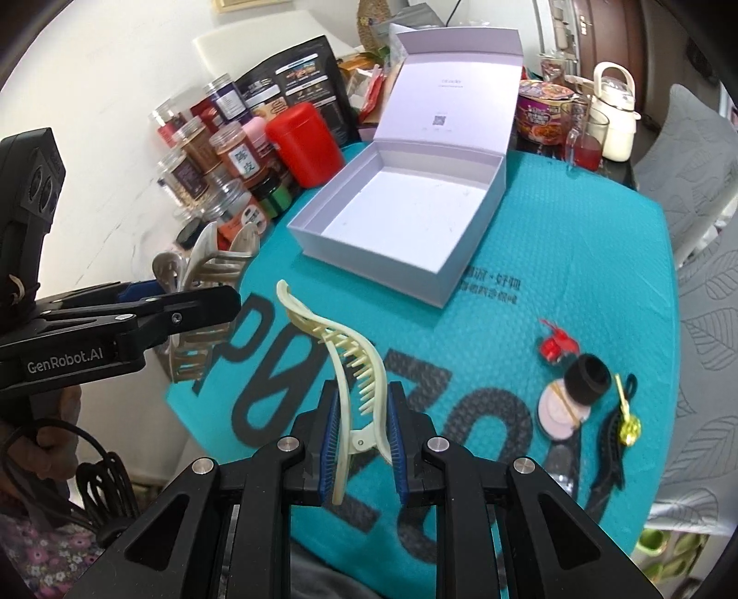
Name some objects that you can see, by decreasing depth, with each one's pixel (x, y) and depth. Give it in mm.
1. spice jar: [274, 196], 462 mm
2. spice jar: [255, 131], 415 mm
3. red plastic canister: [301, 138], 409 mm
4. spice jar: [232, 207], 391 mm
5. white cardboard box: [408, 215], 375 mm
6. spice jar: [187, 181], 374 mm
7. spice jar: [231, 144], 365 mm
8. spice jar: [223, 91], 350 mm
9. spice jar: [168, 119], 348 mm
10. spice jar: [193, 137], 343 mm
11. instant noodle cup: [538, 117], 340 mm
12. red hair clip: [560, 344], 211 mm

